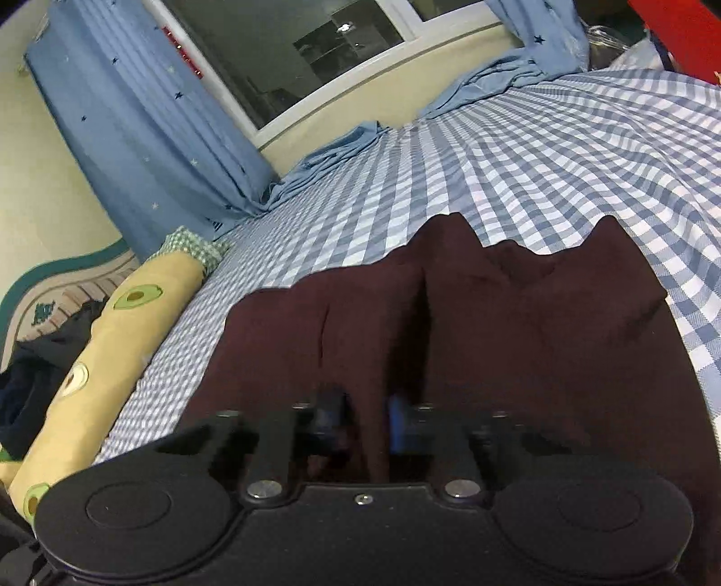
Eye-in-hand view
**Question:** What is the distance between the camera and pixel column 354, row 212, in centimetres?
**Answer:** Approx. 58 centimetres.

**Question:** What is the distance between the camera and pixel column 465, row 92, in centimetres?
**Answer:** Approx. 92 centimetres.

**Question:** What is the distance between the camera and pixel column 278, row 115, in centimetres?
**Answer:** Approx. 128 centimetres.

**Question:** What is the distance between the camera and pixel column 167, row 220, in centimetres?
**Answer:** Approx. 146 centimetres.

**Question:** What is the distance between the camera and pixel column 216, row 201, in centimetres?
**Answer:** Approx. 134 centimetres.

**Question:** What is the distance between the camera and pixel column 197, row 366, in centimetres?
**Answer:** Approx. 47 centimetres.

